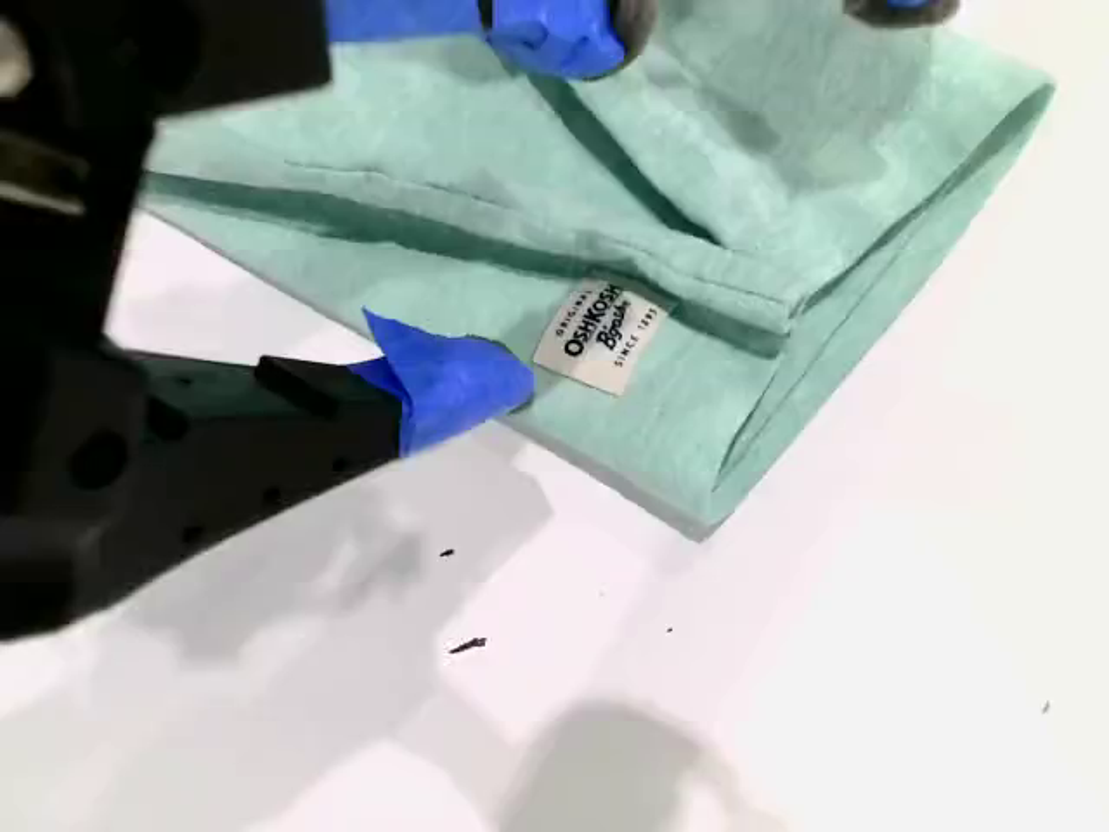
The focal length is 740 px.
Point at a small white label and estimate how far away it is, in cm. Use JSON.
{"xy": [595, 342], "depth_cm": 14.9}
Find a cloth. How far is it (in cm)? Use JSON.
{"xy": [799, 208], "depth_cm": 14.7}
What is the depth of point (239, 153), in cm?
17.2
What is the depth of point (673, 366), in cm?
14.6
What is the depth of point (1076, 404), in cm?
13.8
